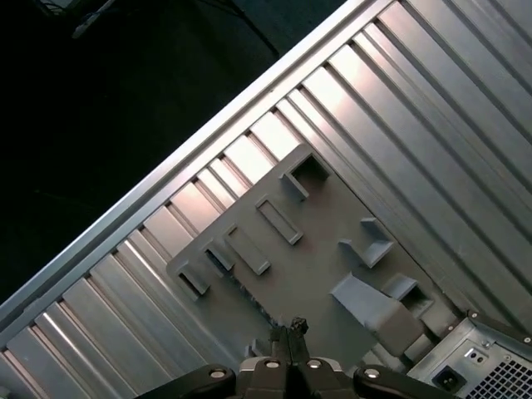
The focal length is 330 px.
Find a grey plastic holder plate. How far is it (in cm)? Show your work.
Position in the image: (274, 245)
Edge pixels: (234, 204), (367, 351)
Size in pixels = sqrt((367 - 234)^2 + (351 - 204)^2) = 198 px
Actual size: about 21.8 cm
Depth = focal length * actual size / size in pixels = 330 * 21.8 / 198 = 36.3 cm
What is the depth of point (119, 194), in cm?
118.4
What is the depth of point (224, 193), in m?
0.369
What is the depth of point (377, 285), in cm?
35.9
